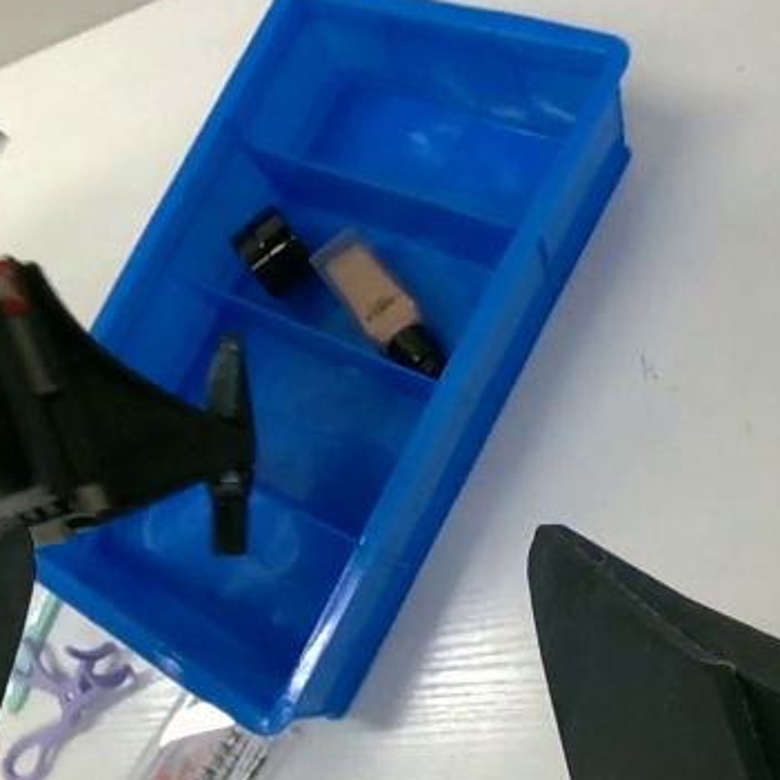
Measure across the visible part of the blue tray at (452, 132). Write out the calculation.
Physical size ≈ 20.5 cm
Edge pixels: (143, 235), (495, 415)
Size in the image = sqrt((495 - 143)^2 + (415 - 235)^2) = 395 px
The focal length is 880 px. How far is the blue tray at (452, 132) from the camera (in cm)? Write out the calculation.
Distance from the camera = focal length * physical size / size in the image = 880 * 20.5 / 395 = 45.7 cm
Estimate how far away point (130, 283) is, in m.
0.457
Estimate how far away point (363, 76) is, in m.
0.519
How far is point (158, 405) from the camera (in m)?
0.350
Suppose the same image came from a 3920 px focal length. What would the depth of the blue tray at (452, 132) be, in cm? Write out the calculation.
Distance from the camera = focal length * physical size / size in the image = 3920 * 20.5 / 395 = 203.4 cm
